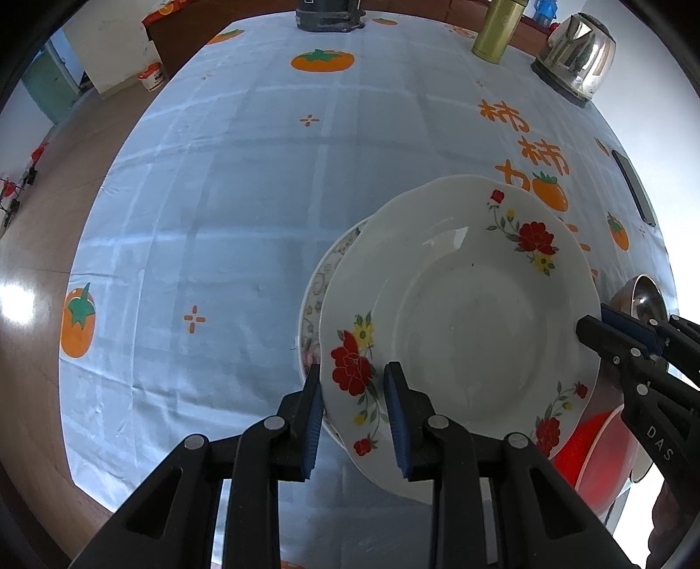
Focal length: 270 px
Between the surface at (267, 192) and the surface at (222, 386), the lens is nearest to the surface at (222, 386).
The scene depth at the surface at (171, 254) is eight inches.
The surface at (568, 413) sits four inches from the camera.
